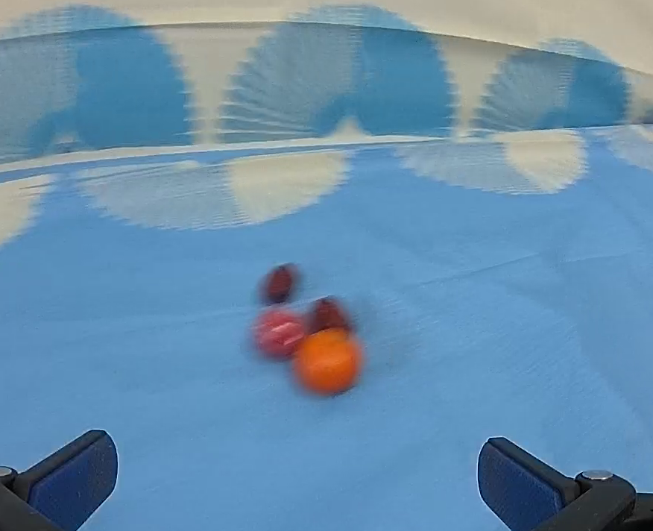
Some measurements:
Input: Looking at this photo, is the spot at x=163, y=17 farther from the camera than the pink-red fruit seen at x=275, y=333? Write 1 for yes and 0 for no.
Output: 1
